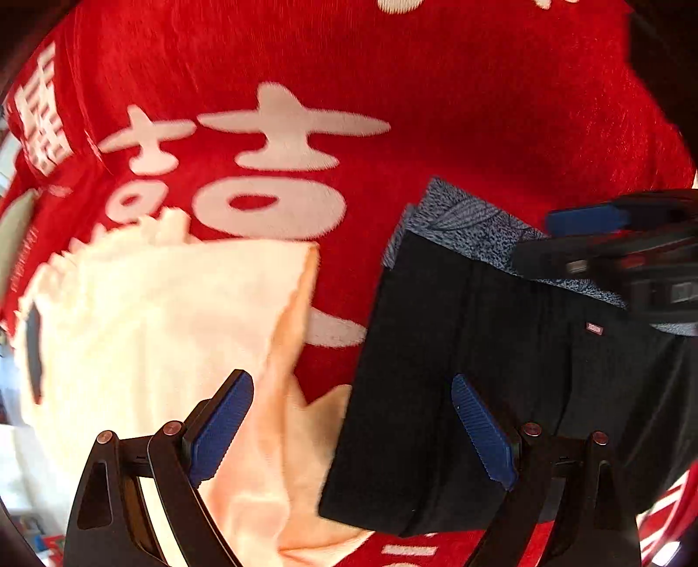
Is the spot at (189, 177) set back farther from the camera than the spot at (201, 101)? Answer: yep
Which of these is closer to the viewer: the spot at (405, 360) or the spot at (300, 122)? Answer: spot at (405, 360)
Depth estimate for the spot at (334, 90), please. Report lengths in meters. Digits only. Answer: 0.142
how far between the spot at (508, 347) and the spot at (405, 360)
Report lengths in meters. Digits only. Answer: 0.061
